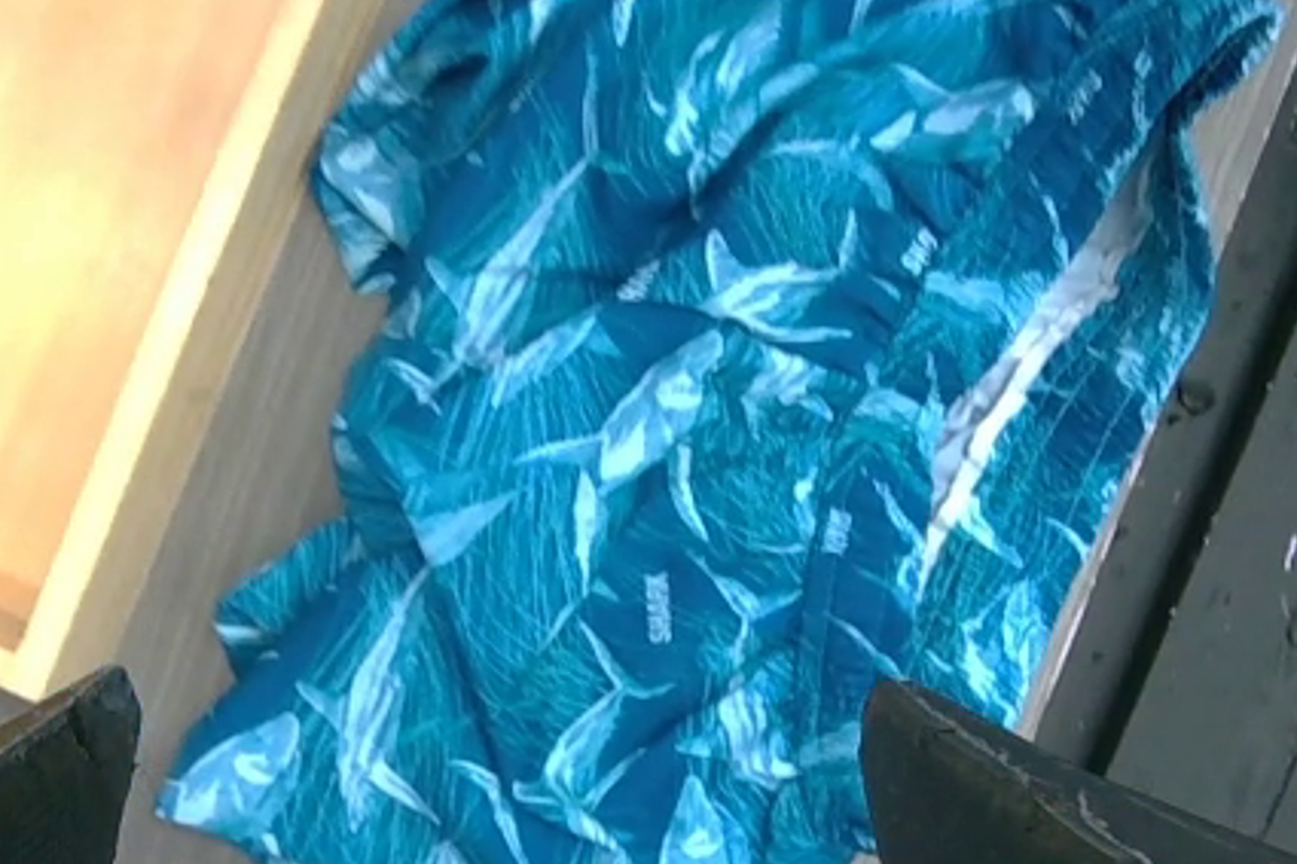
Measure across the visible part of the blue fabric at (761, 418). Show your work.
Physical size ≈ 27.0 cm
Edges: (387, 326), (1110, 504)
Size in pixels = √((1110 - 387)² + (504 - 326)²) = 745 px
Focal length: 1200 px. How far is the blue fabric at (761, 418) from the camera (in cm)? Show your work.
Depth = focal length · physical size / size in pixels = 1200 · 27.0 / 745 = 43.5 cm
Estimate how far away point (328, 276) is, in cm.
49.3
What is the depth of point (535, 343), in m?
0.41
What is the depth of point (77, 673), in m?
0.47
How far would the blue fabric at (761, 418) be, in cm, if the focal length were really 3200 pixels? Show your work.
Depth = focal length · physical size / size in pixels = 3200 · 27.0 / 745 = 116.0 cm
